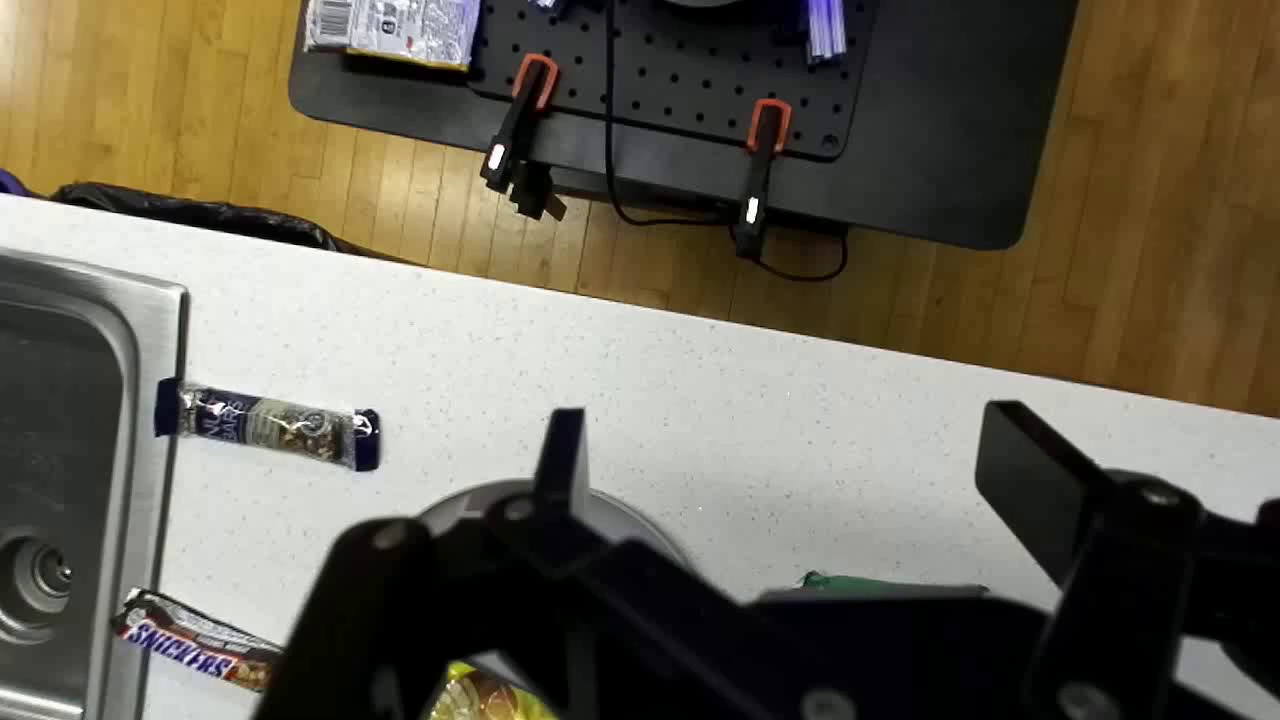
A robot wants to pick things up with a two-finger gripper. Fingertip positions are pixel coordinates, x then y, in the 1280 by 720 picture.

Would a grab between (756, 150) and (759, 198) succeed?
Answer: No

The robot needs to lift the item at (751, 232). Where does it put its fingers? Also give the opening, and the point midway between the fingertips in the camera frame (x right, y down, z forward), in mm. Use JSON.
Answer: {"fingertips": [[735, 169], [781, 179]], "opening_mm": 36, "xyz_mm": [85, -136, 559]}

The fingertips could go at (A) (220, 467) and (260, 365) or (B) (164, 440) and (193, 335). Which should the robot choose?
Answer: A

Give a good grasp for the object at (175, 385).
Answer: [[262, 457], [271, 385]]

